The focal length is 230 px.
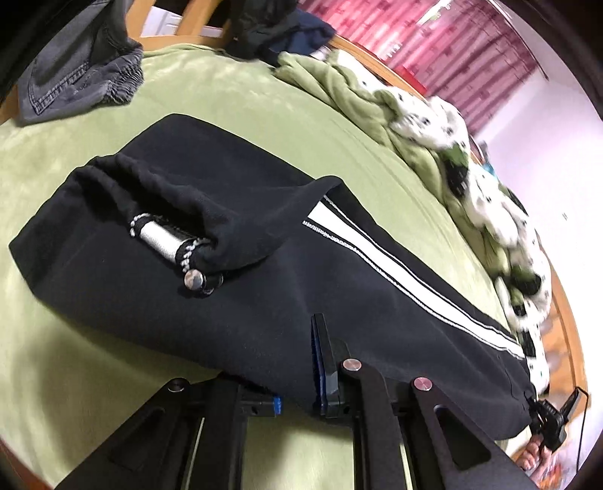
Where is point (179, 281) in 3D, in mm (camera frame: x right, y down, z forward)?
(-56, 10, 101)

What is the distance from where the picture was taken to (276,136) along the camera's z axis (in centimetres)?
30.3

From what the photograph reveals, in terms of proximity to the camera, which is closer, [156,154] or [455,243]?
[156,154]

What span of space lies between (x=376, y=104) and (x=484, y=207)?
48.7cm

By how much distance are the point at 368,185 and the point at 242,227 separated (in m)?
0.318

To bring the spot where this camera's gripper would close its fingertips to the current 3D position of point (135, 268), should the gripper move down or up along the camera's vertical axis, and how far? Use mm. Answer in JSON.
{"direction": "up", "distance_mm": 31}

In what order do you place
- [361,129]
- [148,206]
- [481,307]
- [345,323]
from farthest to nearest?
[361,129], [481,307], [345,323], [148,206]

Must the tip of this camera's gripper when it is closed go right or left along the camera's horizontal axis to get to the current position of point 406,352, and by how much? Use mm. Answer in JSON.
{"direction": "right", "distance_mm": 81}

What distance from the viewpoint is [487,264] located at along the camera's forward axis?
0.677 metres

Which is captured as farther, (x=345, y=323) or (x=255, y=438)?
(x=345, y=323)

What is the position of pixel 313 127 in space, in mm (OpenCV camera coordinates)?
(33, -266, 407)

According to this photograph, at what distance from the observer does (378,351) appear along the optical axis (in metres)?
0.139

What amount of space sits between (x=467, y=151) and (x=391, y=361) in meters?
0.831

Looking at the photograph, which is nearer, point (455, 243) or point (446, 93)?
point (455, 243)

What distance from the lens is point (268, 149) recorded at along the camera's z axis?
0.891ft

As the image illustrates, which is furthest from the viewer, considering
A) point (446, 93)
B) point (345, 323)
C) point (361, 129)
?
point (446, 93)

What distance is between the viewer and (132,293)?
3.47 inches

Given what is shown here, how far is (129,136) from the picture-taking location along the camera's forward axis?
165 mm

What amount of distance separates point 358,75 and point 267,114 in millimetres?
489

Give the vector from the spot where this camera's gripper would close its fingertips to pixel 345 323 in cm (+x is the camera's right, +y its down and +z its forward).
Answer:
(3.0, 0.4, 0.8)

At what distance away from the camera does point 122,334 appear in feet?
0.262

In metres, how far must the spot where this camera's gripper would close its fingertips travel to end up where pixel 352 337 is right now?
0.037

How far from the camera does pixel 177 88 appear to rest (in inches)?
10.14

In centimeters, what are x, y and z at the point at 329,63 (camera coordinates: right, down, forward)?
(10.6, -64.3, 54.7)

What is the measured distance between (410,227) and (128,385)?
0.435m

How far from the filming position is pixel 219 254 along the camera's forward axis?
4.30 inches

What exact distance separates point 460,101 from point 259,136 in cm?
255.1
